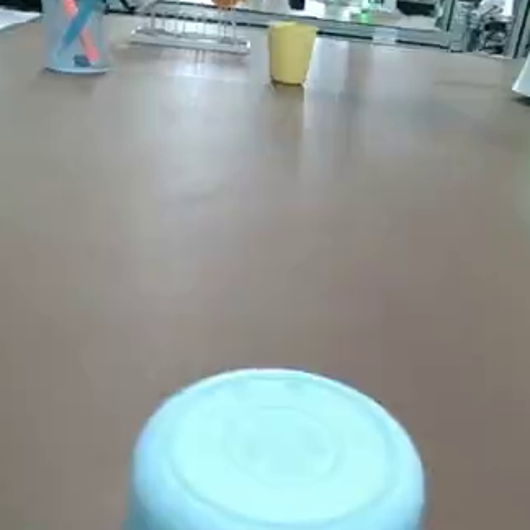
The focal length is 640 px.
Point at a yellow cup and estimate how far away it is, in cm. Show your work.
Location: (291, 41)
Edge pixels: (270, 53), (311, 53)
Size in the image = 311 - 270 = 41 px
Actual size: about 6.4 cm
Distance from the camera = focal length * actual size / size in the image = 640 * 6.4 / 41 = 99.9 cm
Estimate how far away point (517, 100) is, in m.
1.10
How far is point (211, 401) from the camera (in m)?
0.13
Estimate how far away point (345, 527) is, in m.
0.11
